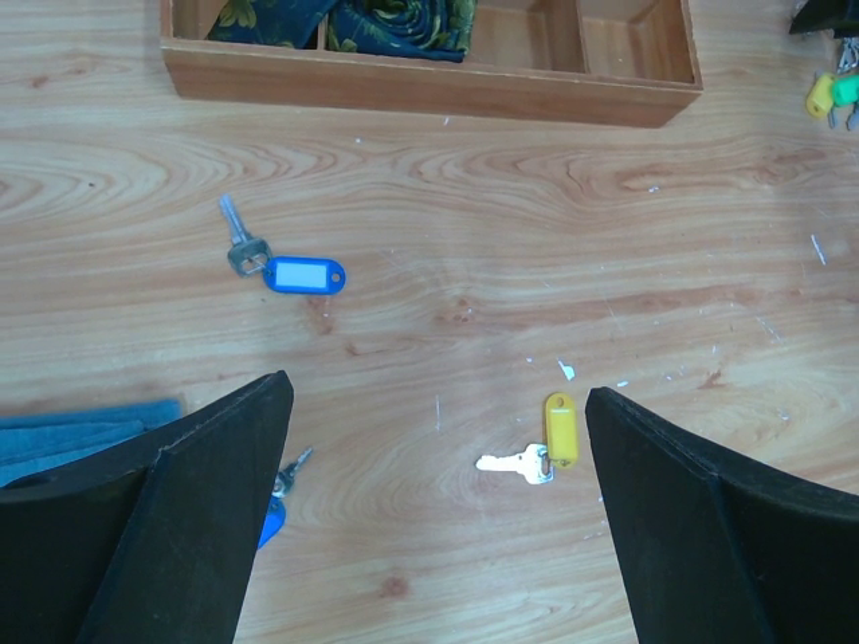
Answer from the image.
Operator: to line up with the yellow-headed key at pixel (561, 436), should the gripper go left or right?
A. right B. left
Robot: A.
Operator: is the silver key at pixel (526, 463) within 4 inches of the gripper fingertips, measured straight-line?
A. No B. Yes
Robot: A.
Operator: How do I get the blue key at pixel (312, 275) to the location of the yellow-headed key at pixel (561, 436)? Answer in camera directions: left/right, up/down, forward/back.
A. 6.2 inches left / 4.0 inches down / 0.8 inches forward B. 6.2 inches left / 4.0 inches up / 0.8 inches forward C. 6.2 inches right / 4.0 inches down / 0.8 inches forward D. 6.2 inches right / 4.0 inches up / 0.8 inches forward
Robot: C.
